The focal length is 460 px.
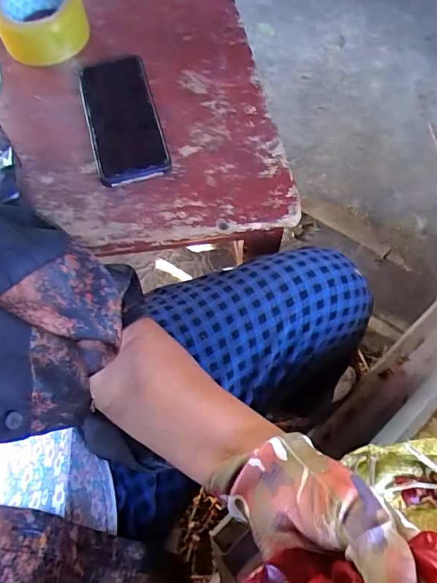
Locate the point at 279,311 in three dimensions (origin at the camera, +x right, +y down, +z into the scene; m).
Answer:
(0.055, 0.018, 0.417)

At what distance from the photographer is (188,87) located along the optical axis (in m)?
0.54

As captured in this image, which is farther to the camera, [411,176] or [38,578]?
[411,176]

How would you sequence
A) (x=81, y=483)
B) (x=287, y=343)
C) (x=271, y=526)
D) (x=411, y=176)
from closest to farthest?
(x=271, y=526) < (x=81, y=483) < (x=287, y=343) < (x=411, y=176)

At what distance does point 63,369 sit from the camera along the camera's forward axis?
286 mm

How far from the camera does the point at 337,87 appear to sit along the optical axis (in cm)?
130.0

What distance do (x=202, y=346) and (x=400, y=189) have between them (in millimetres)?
874

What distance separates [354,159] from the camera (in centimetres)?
118.1

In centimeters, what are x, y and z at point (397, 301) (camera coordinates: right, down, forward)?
(37.4, 2.1, 97.4)

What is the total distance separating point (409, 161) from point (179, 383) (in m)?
1.06

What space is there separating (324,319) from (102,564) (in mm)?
263

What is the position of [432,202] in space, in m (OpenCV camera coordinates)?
(0.500, -0.207, 1.090)

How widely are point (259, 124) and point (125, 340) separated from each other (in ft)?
1.04

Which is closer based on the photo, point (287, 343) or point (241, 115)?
point (287, 343)

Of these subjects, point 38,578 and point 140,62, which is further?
point 140,62

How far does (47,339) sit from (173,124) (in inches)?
13.21

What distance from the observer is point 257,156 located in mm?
508

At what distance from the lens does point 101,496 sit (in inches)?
14.32

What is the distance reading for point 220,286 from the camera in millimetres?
440

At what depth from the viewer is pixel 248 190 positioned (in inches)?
19.31

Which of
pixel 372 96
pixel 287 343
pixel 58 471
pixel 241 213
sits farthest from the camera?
pixel 372 96

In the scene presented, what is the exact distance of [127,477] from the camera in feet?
1.31

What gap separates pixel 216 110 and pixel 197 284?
8.48 inches
